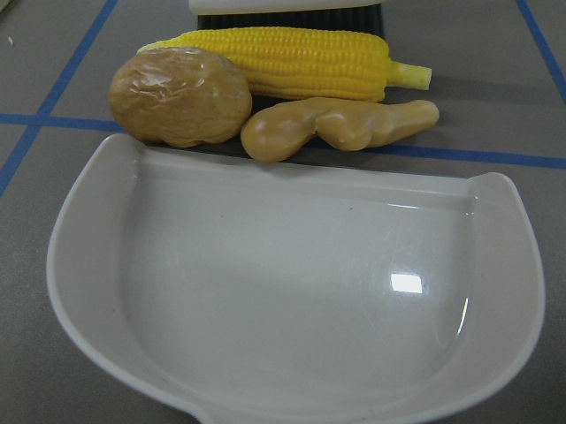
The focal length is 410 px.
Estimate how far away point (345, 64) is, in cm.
26.7
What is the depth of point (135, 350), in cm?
20.0
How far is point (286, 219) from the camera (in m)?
0.246
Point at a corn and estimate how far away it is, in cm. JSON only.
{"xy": [292, 64], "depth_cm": 27.0}
